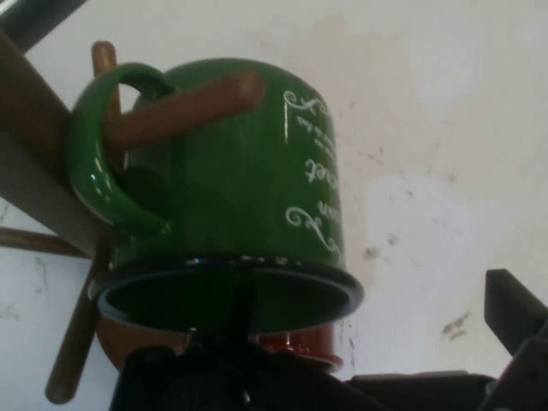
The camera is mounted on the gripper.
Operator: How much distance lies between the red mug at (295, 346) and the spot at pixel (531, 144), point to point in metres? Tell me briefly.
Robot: Around 0.290 m.
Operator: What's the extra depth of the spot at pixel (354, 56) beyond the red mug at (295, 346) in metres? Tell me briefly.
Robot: Close to 0.193 m.
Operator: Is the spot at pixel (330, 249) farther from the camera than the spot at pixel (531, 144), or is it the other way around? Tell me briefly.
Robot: Probably the spot at pixel (531, 144).
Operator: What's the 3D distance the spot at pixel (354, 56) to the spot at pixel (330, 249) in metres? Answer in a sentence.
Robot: I'd say 0.343 m.
